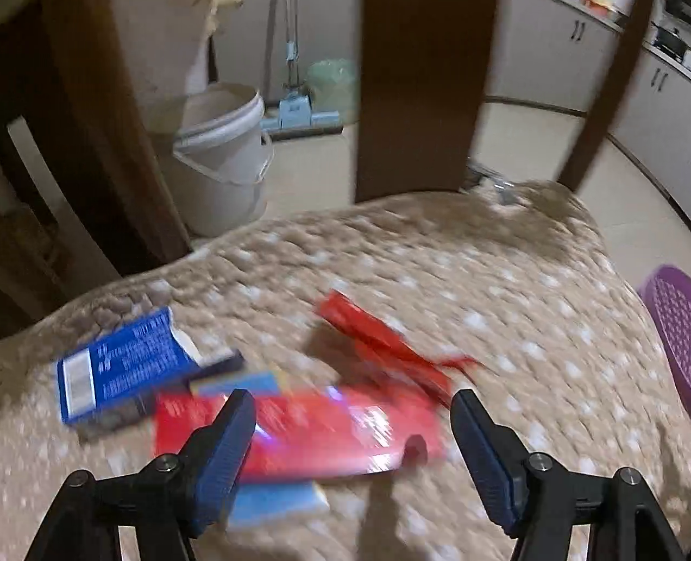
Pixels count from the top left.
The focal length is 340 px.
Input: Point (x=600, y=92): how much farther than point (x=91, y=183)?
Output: 1.6 inches
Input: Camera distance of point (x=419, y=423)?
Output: 5.6 inches
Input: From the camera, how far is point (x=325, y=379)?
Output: 7.7 inches
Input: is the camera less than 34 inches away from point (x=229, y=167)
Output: Yes
